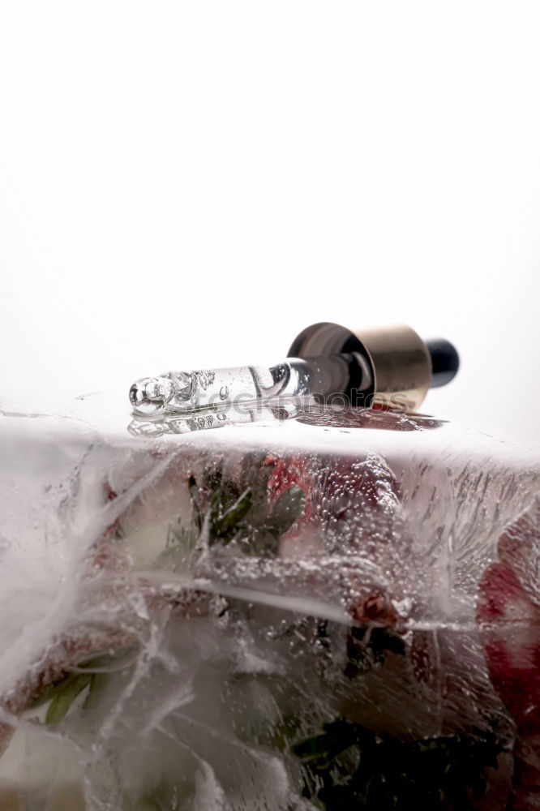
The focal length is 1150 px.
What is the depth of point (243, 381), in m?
0.262
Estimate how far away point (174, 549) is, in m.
0.205
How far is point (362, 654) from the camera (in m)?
0.199
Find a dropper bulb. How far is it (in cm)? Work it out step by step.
Pixel: (443, 361)
Edges: (441, 338), (443, 385)
Apparent size = √((443 - 441)² + (385 - 338)²) = 47 px
Physical size ≈ 1.2 cm
Depth = focal length × physical size / apparent size = 1150 × 1.2 / 47 = 29.4 cm
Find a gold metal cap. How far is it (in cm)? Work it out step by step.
Pixel: (381, 356)
Edges: (303, 330), (430, 380)
Apparent size = √((430 - 303)² + (380 - 330)²) = 136 px
Physical size ≈ 3.4 cm
Depth = focal length × physical size / apparent size = 1150 × 3.4 / 136 = 28.8 cm
